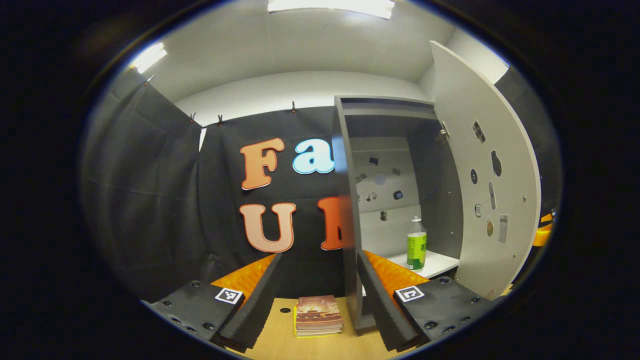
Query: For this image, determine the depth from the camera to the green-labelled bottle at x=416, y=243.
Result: 0.382 m, roughly.
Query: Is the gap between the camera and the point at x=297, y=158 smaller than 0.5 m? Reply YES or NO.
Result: NO.
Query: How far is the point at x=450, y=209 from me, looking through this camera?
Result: The depth is 0.411 m.
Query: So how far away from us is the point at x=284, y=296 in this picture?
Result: Close to 0.709 m.
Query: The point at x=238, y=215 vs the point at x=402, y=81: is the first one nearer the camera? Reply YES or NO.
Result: YES.
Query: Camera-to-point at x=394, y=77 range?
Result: The camera is 1.686 m from the point at x=394, y=77.
